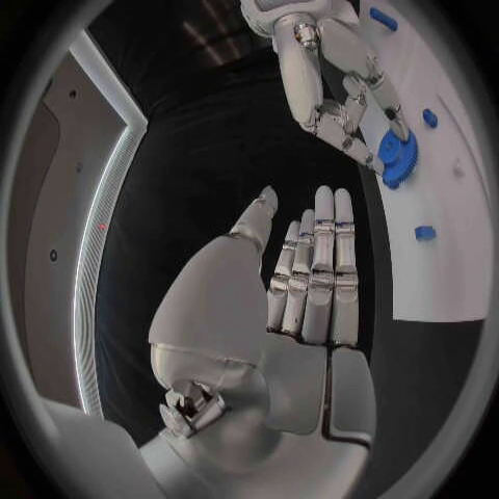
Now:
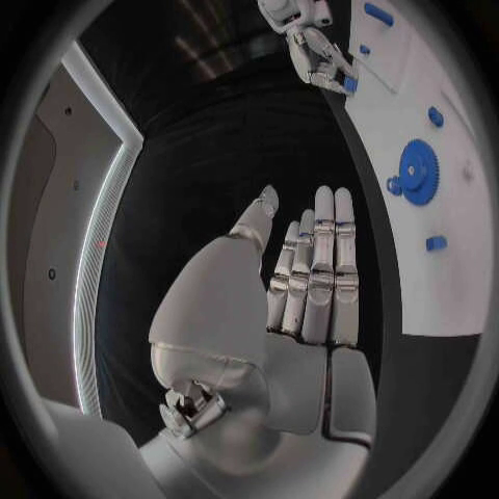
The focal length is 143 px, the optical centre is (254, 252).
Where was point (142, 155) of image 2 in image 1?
[146, 139]
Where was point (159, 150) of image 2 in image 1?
[163, 134]
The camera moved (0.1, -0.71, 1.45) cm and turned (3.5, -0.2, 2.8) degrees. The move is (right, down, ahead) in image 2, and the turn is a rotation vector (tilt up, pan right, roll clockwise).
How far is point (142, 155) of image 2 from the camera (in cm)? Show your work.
Match in image 1: (146, 139)
Lens distortion: too large to triangulate
Depth by eye ≈ 105.6 cm
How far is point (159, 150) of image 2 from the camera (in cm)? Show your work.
Match in image 1: (163, 134)
Lens distortion: too large to triangulate
Depth by eye ≈ 100.5 cm
